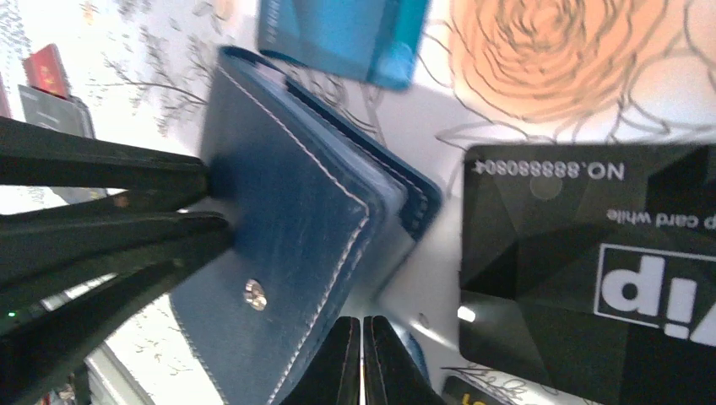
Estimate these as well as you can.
**Sorting the image centre and the black card at (588, 312) by x ascending, which comes first, the centre or the object?
A. the centre
B. the object**
A

**If pixel rows were numbered from the bottom of the photo upward, which of the black card at (588, 312) or the teal credit card at (351, 38) would sit on a higher-numbered row?
A. the black card
B. the teal credit card**
B

**If the teal credit card at (351, 38) is dragged toward the black card at (588, 312), which side of the teal credit card at (351, 38) trails, right or left?
A. left
B. right**
A

